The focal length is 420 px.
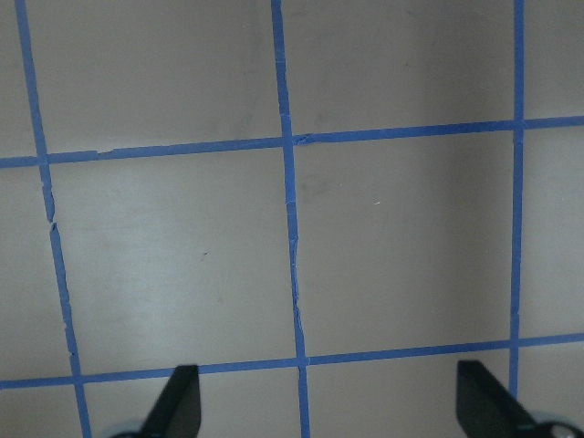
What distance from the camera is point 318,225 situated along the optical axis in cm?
44.2

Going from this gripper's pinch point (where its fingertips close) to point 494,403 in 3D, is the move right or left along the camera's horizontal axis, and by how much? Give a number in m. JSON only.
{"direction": "right", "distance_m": 0.044}

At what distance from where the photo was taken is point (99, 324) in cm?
44.9

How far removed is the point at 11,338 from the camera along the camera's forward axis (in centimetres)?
44.8

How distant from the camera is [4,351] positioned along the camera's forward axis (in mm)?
450

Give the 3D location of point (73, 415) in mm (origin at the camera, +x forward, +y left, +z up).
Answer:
(465, 242, -215)

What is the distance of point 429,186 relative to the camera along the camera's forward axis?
1.441 ft

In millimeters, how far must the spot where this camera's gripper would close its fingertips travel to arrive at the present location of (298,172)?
292

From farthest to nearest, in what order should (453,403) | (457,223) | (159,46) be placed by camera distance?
(453,403), (457,223), (159,46)

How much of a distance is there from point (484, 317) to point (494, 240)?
0.282ft

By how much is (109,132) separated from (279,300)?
243mm

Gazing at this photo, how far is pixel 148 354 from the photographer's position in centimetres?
45.7

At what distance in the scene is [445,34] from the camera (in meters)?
0.415

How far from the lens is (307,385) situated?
1.543 feet

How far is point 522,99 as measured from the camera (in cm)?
42.8

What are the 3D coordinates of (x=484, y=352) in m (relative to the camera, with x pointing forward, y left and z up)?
(0.471, -0.213, -0.147)

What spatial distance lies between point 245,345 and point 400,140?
271mm

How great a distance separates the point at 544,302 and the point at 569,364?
8.3cm

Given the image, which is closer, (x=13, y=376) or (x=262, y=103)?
(x=262, y=103)

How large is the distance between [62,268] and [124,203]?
9.6cm

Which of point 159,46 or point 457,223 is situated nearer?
point 159,46

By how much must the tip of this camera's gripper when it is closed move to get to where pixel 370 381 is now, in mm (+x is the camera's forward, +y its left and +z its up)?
(312, -74, -122)

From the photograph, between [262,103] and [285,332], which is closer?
[262,103]

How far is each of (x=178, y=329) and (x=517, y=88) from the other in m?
0.431

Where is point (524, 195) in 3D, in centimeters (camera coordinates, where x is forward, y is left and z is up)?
(44.4, -24.3, 2.6)

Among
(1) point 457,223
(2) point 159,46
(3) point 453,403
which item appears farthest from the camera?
(3) point 453,403

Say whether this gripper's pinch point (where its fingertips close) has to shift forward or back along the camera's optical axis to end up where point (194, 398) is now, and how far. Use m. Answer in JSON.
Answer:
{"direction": "back", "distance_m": 0.020}
